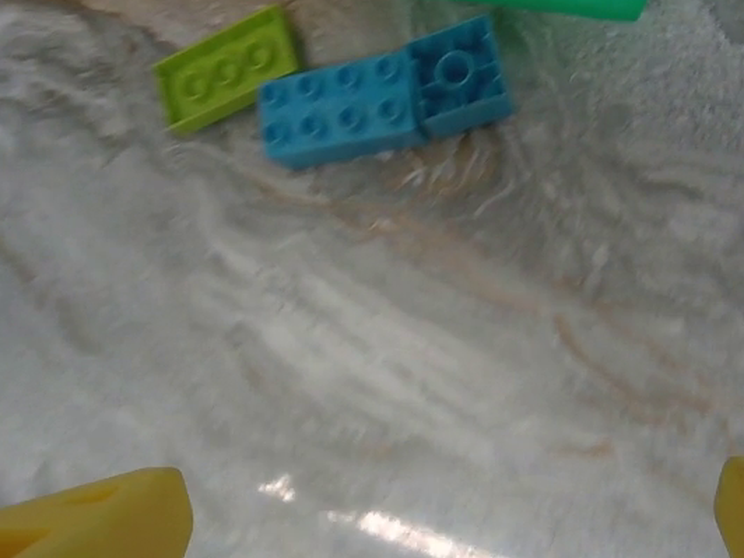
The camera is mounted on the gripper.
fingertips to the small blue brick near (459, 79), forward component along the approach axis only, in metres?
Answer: 0.143 metres.
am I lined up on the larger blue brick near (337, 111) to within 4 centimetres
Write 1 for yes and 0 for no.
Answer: 0
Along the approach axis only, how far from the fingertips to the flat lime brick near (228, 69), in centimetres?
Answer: 18.2 centimetres.
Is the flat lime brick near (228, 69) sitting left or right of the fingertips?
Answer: Left.
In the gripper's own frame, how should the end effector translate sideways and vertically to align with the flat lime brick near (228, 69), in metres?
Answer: Left: 0.094 metres and up: 0.055 metres.
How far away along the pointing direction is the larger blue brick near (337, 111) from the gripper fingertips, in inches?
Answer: 5.7 inches.
